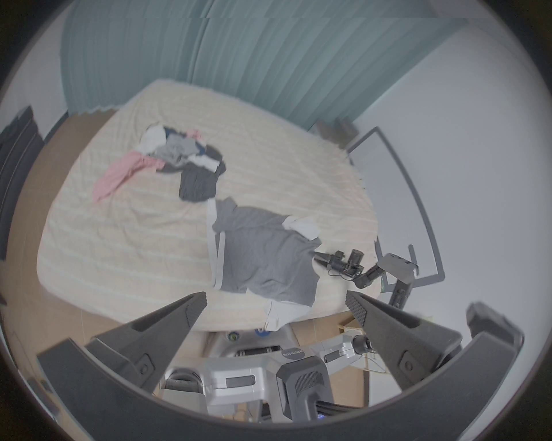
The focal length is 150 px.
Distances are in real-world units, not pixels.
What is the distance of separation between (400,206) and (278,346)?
4.072 feet

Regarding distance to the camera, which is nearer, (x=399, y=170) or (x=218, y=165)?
(x=218, y=165)

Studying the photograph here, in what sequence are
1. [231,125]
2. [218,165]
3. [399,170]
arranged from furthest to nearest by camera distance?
[399,170] → [231,125] → [218,165]

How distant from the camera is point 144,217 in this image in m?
0.429

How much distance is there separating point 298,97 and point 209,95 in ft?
2.724

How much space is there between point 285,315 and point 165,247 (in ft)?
1.682

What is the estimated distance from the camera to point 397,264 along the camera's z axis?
1.289 ft

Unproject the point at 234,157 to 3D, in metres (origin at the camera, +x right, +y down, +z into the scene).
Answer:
(-0.214, -0.327, 0.729)

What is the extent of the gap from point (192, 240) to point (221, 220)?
5.36 inches

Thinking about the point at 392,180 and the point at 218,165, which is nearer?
the point at 218,165

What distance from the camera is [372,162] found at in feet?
3.947

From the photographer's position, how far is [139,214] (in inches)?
16.60

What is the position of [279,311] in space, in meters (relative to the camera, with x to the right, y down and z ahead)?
(0.018, 0.357, 0.523)

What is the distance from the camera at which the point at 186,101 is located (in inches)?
28.64

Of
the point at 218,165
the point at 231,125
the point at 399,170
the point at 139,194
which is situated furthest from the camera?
the point at 399,170

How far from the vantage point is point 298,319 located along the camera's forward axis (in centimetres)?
55.9

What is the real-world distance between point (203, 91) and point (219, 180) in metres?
0.886

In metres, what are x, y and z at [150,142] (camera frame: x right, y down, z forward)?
(-0.493, -0.307, 0.438)

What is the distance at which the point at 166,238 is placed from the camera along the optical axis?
0.444m

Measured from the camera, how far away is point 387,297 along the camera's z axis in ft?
2.849

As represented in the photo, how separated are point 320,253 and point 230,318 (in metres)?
0.482

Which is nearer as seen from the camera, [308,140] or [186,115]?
[186,115]

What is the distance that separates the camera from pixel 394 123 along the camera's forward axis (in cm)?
99.5
